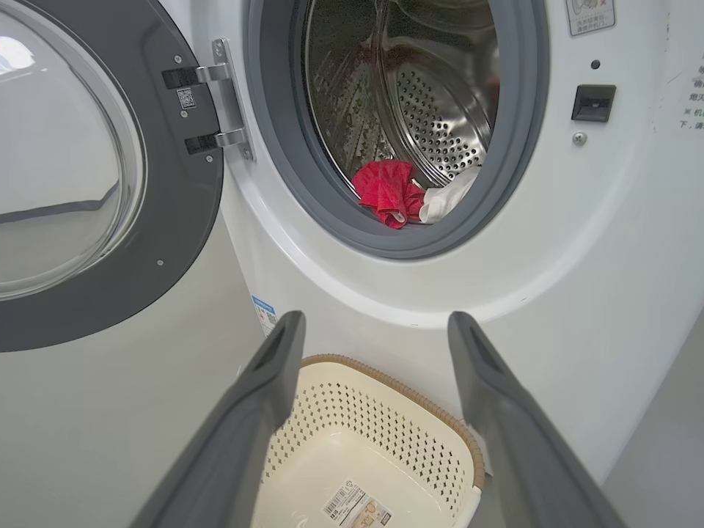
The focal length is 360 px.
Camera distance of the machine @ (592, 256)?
9.8 inches
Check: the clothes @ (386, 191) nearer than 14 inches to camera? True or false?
false
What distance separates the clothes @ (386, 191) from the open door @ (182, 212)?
10.6 inches
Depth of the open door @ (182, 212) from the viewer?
18.7 inches
